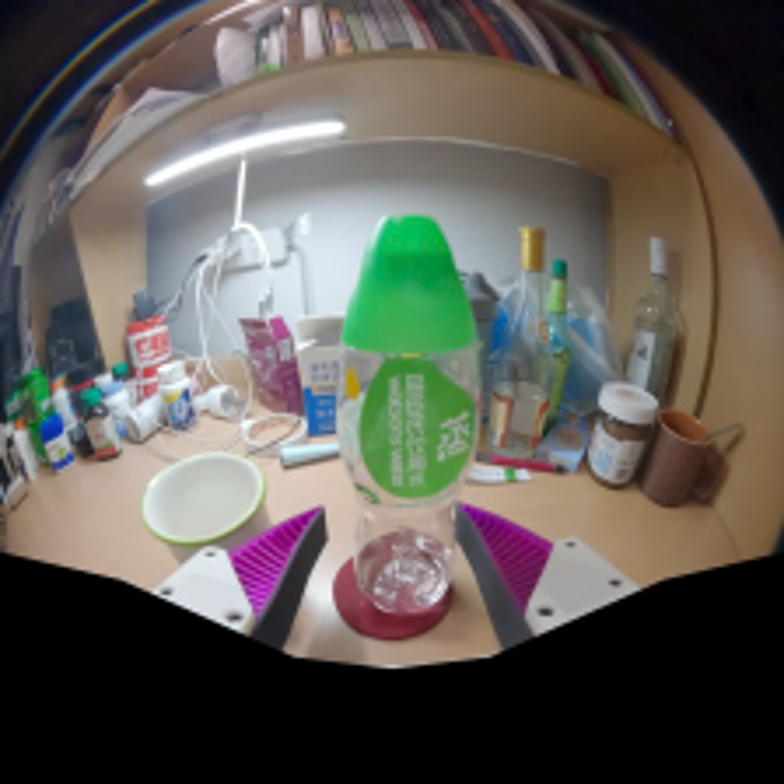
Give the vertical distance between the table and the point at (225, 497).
About 5.8cm.
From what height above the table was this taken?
About 21.6cm.
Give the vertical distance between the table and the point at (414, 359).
About 18.6cm.
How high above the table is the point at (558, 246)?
About 29.5cm.
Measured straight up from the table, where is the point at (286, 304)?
About 15.7cm.
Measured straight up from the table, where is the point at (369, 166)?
About 44.5cm.
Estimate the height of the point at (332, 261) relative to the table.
About 24.0cm.
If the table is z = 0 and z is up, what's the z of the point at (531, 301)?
About 18.9cm.
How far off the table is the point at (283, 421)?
About 0.0cm.
